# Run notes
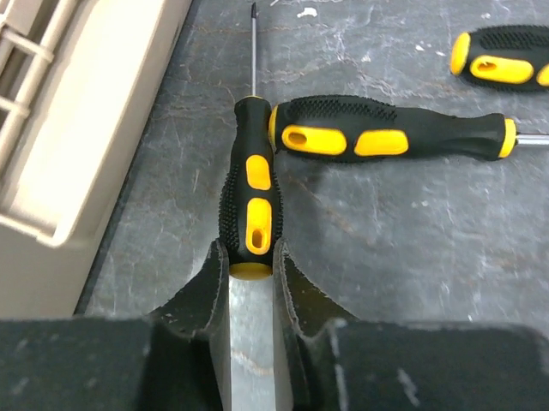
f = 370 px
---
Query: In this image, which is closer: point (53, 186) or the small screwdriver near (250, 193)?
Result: point (53, 186)
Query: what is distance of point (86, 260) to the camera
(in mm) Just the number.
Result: 185
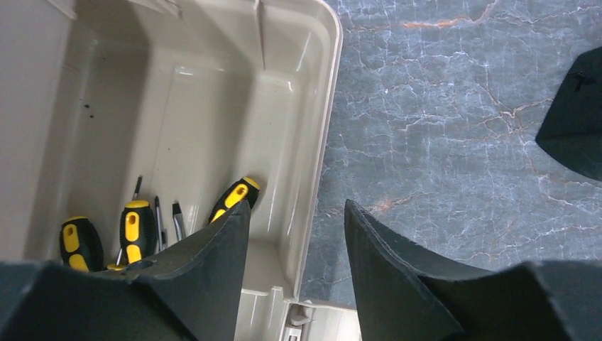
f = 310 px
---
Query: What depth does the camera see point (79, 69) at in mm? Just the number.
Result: 258
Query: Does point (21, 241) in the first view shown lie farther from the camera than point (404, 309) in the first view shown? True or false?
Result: false
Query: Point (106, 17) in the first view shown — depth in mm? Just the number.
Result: 115
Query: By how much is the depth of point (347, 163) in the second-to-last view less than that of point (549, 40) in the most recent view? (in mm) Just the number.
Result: 106
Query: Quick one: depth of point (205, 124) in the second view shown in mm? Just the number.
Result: 269
